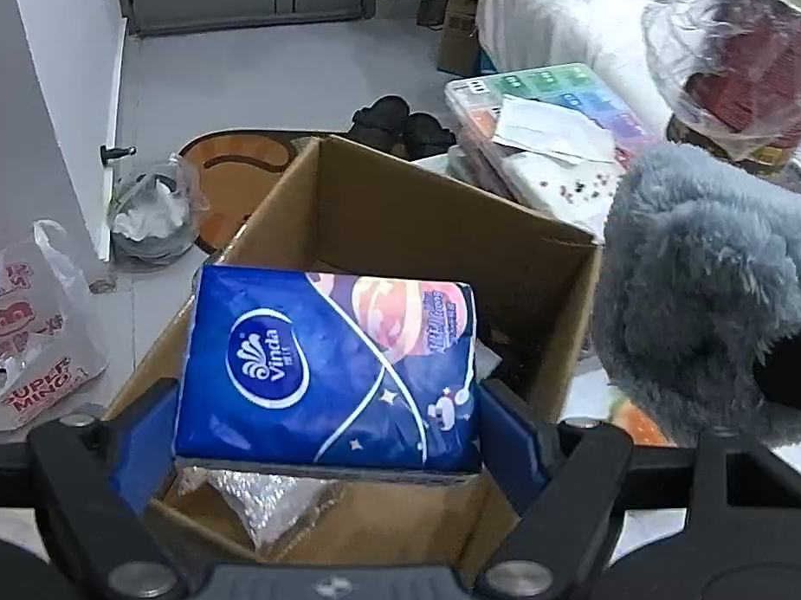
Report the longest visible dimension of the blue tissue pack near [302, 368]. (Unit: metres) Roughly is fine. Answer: That's around 0.07 metres.
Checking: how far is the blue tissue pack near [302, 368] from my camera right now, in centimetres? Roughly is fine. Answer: The depth is 14 centimetres.
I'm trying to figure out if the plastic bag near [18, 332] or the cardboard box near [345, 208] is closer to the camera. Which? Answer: The cardboard box, by the look of it.
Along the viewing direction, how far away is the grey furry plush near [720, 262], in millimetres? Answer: About 136 millimetres from the camera.
